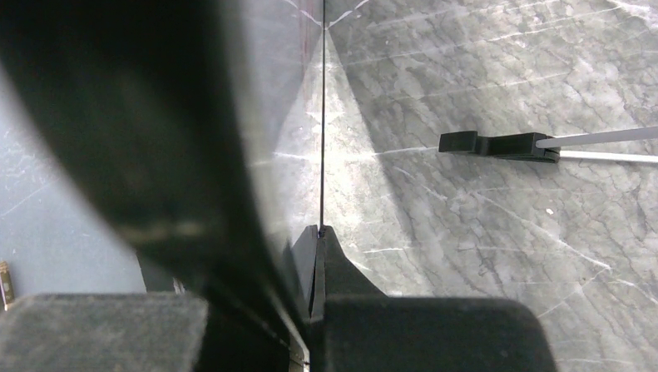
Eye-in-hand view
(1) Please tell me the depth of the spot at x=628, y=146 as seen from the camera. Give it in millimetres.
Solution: 221 mm
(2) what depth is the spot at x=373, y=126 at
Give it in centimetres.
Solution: 29.2 cm
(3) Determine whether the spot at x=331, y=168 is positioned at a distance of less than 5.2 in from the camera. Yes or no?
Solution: No
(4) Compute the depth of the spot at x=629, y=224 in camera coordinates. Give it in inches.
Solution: 8.6 in
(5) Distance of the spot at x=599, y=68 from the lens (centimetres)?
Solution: 23.0 cm
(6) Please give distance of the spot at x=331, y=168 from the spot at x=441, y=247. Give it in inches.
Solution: 4.3 in
